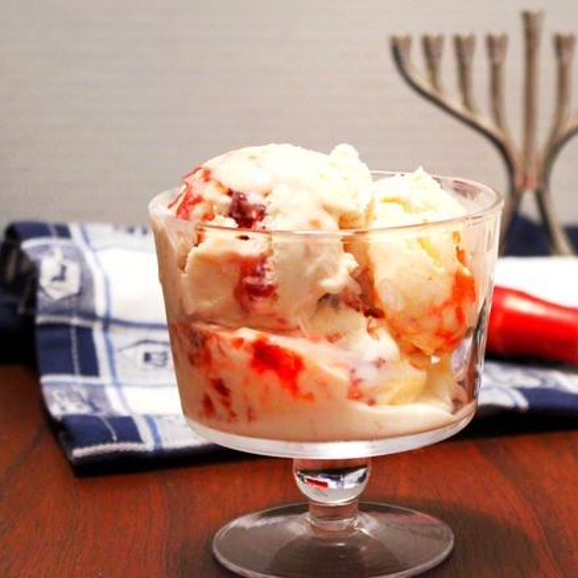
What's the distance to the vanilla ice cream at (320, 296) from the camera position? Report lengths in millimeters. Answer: Approx. 444 millimetres.
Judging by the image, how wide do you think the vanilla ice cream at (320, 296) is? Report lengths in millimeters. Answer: Approx. 83 millimetres.
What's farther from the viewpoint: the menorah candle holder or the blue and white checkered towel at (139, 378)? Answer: The menorah candle holder.
